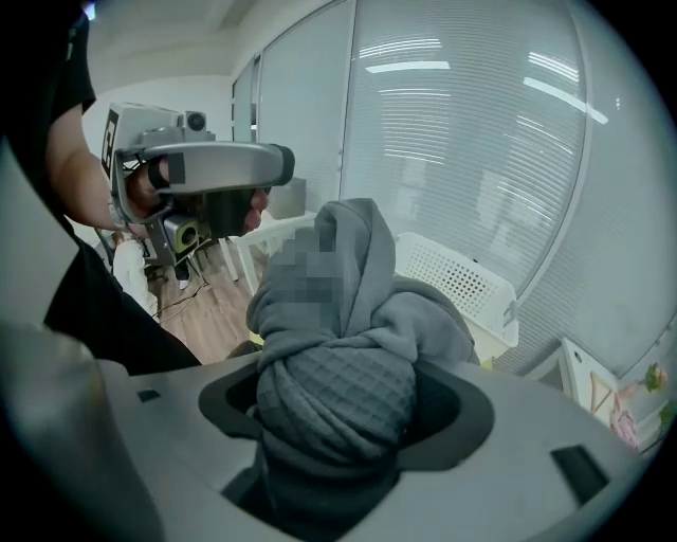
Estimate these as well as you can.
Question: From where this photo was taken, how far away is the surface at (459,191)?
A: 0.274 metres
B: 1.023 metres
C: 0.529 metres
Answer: C

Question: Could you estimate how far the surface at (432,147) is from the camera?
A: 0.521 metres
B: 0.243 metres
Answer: A

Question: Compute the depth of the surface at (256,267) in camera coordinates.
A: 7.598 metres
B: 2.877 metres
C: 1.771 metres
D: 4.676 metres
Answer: C

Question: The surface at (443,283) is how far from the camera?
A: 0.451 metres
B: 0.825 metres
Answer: A

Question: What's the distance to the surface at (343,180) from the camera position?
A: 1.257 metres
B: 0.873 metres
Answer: B

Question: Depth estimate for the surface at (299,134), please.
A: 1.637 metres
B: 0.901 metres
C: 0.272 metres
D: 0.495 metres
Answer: B

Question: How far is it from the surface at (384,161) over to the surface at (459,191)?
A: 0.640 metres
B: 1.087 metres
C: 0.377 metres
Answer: C

